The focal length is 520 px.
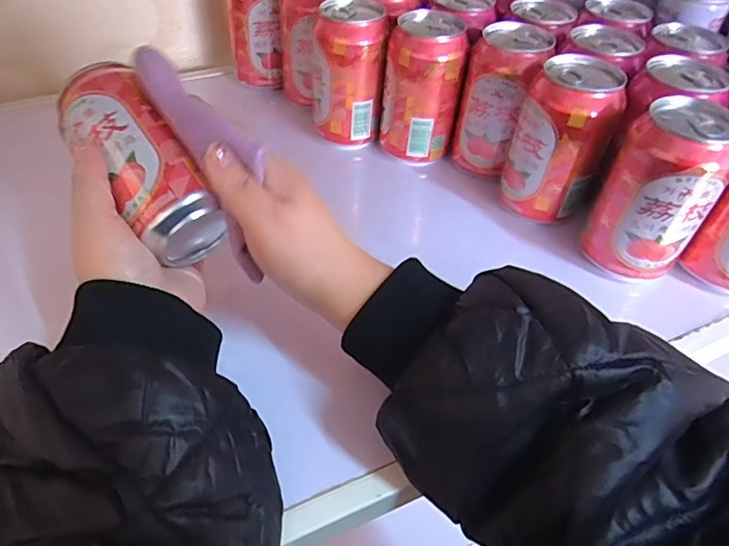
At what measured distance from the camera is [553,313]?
0.227 meters

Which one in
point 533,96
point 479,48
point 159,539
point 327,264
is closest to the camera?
point 159,539

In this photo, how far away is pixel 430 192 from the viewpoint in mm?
494

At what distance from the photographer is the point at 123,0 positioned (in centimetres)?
51.7

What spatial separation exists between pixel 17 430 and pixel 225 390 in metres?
0.083

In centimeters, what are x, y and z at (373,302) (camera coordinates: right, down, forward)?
(0.5, 1.6, 28.5)

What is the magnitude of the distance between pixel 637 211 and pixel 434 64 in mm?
182

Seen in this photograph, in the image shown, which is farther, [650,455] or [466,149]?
[466,149]

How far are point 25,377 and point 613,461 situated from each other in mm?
233

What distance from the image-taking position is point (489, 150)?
17.10 inches

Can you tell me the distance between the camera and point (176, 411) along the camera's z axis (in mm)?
214

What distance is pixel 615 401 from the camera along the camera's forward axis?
215mm

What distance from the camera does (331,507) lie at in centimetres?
25.9

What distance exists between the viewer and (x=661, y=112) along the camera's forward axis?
1.090 ft

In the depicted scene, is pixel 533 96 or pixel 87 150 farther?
pixel 533 96

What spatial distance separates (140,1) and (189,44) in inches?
2.50

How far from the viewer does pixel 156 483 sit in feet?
0.645

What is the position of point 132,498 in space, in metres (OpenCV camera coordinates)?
(-0.086, 0.084, 0.190)

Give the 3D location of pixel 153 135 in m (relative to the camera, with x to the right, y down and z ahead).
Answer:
(-0.112, -0.073, 0.270)

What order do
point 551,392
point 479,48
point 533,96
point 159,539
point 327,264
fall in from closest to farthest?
1. point 159,539
2. point 551,392
3. point 327,264
4. point 533,96
5. point 479,48

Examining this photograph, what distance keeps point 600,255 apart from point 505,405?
0.205 metres

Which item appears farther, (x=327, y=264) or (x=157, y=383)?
(x=327, y=264)

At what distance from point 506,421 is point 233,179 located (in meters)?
0.168
